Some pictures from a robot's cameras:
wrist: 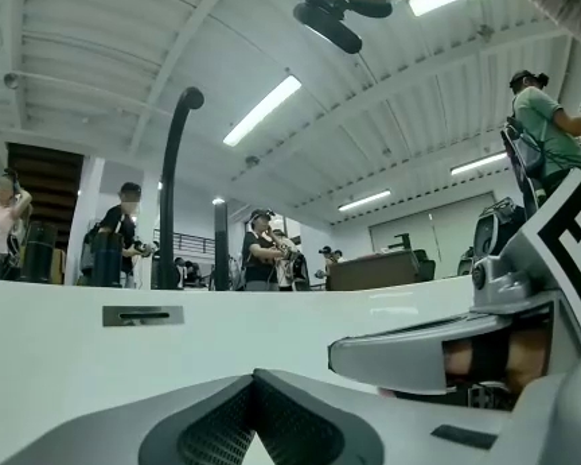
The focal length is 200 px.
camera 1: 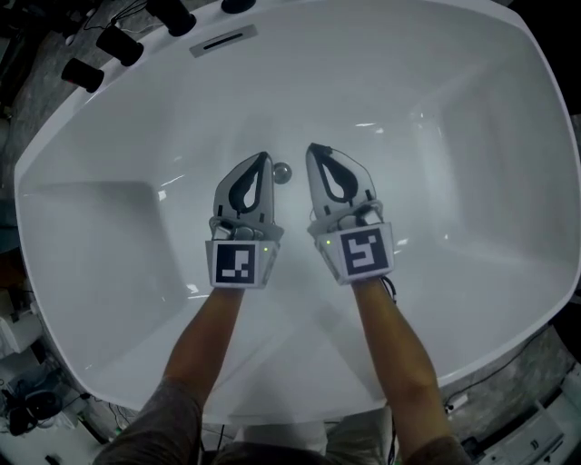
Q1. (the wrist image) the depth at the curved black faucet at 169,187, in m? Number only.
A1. 0.33

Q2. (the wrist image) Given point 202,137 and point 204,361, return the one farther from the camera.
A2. point 202,137

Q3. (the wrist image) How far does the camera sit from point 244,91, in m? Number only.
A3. 2.13

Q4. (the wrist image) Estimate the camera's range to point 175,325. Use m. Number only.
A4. 0.23

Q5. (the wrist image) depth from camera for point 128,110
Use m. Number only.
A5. 1.89

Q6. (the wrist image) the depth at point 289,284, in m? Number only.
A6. 2.47

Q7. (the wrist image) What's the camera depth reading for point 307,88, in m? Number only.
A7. 2.22

